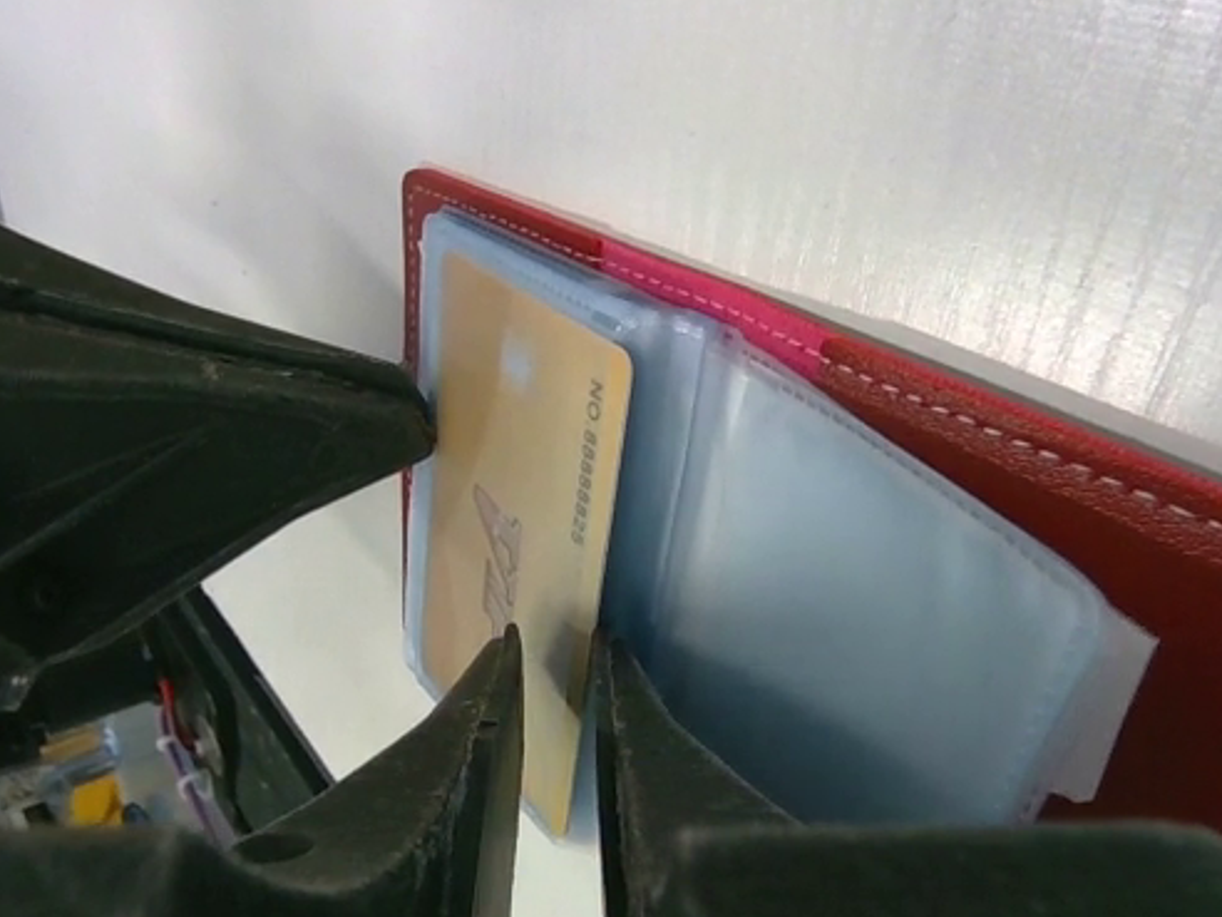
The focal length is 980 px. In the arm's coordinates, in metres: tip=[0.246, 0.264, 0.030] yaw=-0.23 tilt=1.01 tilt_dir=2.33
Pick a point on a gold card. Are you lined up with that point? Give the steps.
Gold card: pixel (532, 388)
Spot straight below the gripper: (572, 655)
Gap right in the image ≈ -0.011 m
Gap up in the image ≈ 0.039 m
Image right, in the arm's axes = (cos(yaw), sin(yaw)) = (cos(-0.23), sin(-0.23)) = (0.974, -0.228)
Image up, in the arm's axes = (-sin(yaw), cos(yaw)) = (0.228, 0.974)
Move = gap right × image right + gap up × image up = -0.011 × (0.974, -0.228) + 0.039 × (0.228, 0.974) = (-0.002, 0.040) m
Target = tip + move = (0.246, 0.264) + (-0.002, 0.040) = (0.244, 0.304) m
Length of the move = √((-0.002)² + 0.040²) = 0.040 m
Lined up (within 0.02 m)? 0.040 ≥ 0.02, so no
